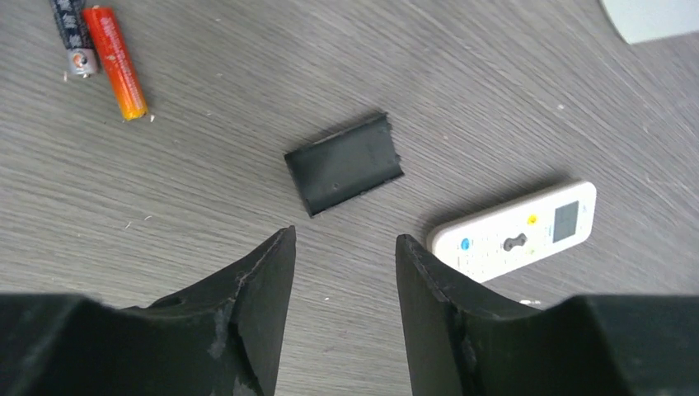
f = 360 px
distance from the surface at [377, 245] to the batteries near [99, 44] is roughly 17.4 cm
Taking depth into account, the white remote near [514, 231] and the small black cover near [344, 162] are 12.6 cm apart.
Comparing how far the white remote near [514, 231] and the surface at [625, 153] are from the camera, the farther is the surface at [625, 153].
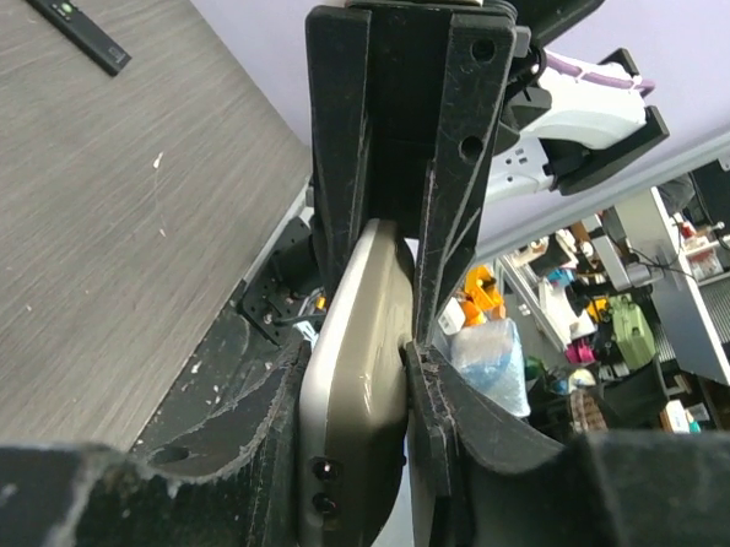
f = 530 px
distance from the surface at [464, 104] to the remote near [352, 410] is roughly 12.1 cm
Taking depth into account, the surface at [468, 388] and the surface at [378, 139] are 13.2 cm apart.
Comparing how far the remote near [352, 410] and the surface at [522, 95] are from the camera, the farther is the surface at [522, 95].
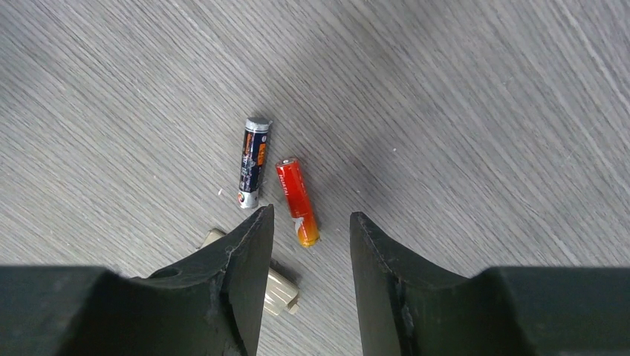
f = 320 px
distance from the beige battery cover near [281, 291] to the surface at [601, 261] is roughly 16.2 cm
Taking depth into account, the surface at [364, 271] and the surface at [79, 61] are 14.7 cm apart.
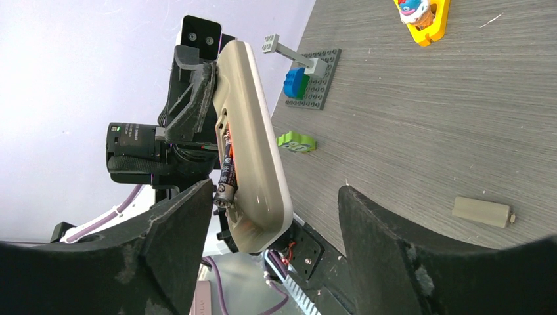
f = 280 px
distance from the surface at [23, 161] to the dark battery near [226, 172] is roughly 64.4 cm
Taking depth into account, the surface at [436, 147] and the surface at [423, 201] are 7.2 cm apart.
